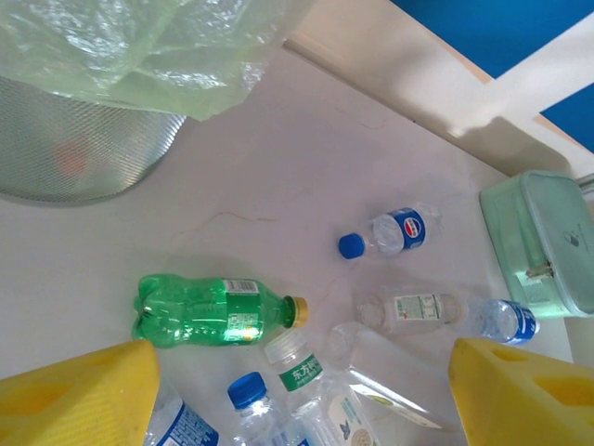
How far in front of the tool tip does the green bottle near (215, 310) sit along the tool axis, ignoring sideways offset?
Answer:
Approximately 0.171 m.
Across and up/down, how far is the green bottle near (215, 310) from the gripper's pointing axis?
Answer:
You'd move 0.071 m to the left and 0.125 m down.
